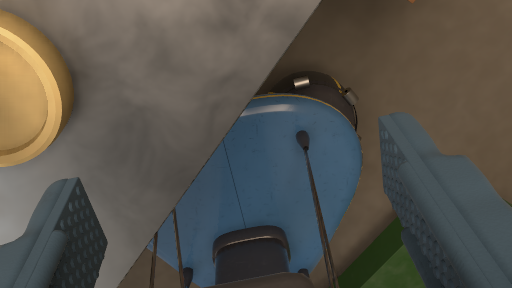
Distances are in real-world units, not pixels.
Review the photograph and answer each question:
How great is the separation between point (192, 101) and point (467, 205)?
1.023 ft

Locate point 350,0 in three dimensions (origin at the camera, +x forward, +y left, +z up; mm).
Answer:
(1140, -223, 339)

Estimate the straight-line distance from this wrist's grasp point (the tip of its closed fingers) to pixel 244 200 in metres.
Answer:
0.916

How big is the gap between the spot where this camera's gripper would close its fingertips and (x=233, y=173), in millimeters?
876

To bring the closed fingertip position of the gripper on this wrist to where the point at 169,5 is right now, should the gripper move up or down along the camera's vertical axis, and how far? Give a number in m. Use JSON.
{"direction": "up", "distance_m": 0.116}

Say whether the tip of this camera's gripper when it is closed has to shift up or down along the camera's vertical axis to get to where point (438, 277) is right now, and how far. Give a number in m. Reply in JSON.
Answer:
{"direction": "down", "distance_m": 0.020}

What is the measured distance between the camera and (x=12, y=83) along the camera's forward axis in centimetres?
36.2

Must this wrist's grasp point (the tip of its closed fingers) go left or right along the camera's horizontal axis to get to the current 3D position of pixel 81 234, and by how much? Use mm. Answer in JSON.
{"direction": "left", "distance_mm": 46}

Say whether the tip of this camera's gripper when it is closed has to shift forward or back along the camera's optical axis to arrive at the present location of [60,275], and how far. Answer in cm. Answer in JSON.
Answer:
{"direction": "back", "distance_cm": 3.1}

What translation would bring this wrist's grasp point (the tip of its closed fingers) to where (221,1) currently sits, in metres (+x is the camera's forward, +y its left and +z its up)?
(0.202, 0.019, 0.119)

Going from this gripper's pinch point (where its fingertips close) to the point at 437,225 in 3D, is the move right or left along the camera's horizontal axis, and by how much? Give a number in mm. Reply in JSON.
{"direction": "right", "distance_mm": 46}

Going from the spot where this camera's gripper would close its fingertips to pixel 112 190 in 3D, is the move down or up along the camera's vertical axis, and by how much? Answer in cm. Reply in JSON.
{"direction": "down", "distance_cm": 2.9}

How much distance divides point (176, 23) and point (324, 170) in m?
0.723

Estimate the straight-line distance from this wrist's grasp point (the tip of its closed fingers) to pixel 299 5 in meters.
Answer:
0.241

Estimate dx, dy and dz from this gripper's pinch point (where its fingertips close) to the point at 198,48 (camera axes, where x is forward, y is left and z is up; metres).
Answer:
(0.218, 0.038, 0.087)

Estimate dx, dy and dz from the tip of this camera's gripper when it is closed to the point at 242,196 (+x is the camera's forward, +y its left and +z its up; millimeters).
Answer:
(904, 23, -103)

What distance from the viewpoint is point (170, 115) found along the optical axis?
1.318ft

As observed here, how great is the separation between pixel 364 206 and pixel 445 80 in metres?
0.429

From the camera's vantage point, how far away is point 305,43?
1.183m

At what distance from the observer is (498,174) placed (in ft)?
4.614
